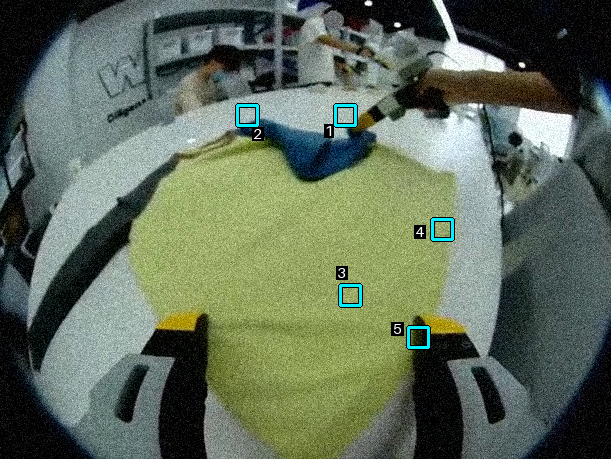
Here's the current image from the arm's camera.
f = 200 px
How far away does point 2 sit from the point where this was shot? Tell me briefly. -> The depth at point 2 is 20.4 inches.
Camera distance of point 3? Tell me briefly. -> Along the camera's viewing axis, point 3 is 5.3 inches out.
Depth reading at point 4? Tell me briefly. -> Looking through the camera, point 4 is about 7.2 inches away.
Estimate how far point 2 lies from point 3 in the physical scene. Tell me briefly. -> Point 3 and point 2 are 23.1 inches apart.
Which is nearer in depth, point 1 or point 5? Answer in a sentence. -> Between point 1 and point 5, the one that comes first in depth is point 5.
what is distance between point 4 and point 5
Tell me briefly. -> The distance of point 4 from point 5 is about 5.3 inches.
